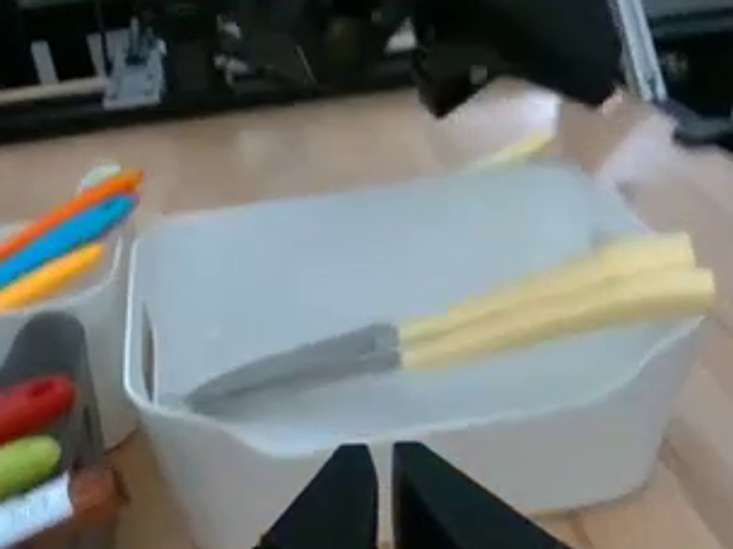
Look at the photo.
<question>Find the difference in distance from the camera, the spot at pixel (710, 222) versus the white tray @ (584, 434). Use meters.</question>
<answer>0.213 m</answer>
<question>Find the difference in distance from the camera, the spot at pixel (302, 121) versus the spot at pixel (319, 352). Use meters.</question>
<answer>0.355 m</answer>
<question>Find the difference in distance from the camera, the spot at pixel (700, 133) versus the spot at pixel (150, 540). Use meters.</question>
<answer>0.296 m</answer>
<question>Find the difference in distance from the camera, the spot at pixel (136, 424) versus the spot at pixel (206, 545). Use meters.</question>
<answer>0.069 m</answer>
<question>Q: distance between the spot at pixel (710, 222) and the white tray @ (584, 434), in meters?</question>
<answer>0.261 m</answer>
